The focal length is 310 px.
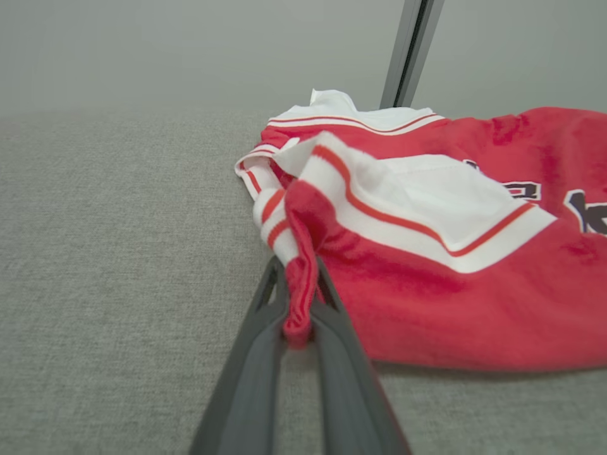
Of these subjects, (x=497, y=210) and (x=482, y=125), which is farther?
(x=482, y=125)

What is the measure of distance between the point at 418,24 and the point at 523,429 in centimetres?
65.2

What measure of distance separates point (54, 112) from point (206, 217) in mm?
246

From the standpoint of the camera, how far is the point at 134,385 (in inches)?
4.38

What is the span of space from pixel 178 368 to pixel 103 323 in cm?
4.0

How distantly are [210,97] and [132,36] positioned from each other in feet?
0.522

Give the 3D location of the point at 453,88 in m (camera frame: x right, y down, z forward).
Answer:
(0.303, -0.279, 0.626)

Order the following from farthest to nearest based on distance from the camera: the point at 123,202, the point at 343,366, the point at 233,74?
the point at 233,74 > the point at 123,202 > the point at 343,366

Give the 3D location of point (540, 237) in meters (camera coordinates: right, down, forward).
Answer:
(0.113, 0.005, 0.145)

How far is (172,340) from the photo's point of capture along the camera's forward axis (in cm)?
12.4

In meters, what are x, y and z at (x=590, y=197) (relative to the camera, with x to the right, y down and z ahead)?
(0.194, -0.021, 0.202)

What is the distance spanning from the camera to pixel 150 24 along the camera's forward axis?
1.737 feet

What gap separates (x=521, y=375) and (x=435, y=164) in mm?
115

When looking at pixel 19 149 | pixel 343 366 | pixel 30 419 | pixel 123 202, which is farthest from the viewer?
pixel 19 149

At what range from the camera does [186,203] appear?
0.614ft

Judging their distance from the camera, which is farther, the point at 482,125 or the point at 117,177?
the point at 482,125

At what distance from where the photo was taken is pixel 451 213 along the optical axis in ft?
0.507

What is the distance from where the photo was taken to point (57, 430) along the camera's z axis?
0.327ft

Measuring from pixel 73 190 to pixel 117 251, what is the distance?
7.2 centimetres

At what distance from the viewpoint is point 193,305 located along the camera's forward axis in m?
0.136

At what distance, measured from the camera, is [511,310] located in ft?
0.401

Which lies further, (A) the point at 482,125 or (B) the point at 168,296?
(A) the point at 482,125

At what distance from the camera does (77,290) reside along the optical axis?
0.139 meters
